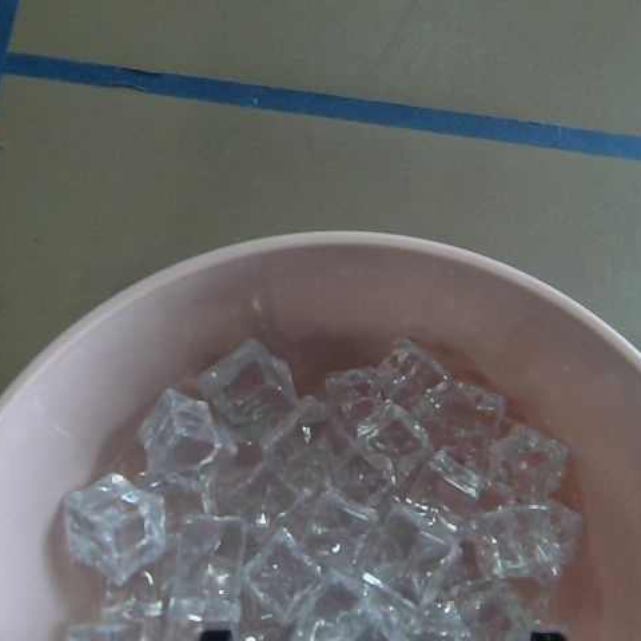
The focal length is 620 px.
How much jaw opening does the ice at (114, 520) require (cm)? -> 3.4 cm.
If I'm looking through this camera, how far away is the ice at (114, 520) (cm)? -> 19.2 cm.
